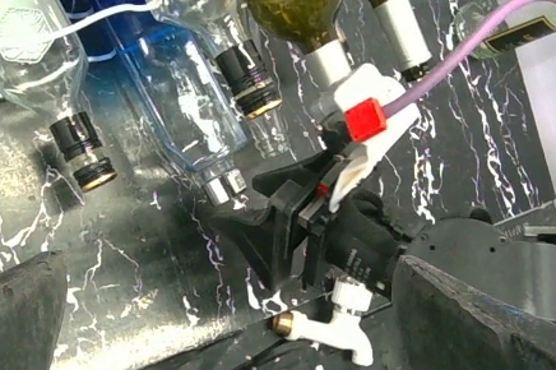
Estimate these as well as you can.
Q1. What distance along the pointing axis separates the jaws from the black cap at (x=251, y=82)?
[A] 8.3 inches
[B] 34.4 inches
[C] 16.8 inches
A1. [A]

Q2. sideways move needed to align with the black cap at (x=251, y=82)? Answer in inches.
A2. right: 0.5 inches

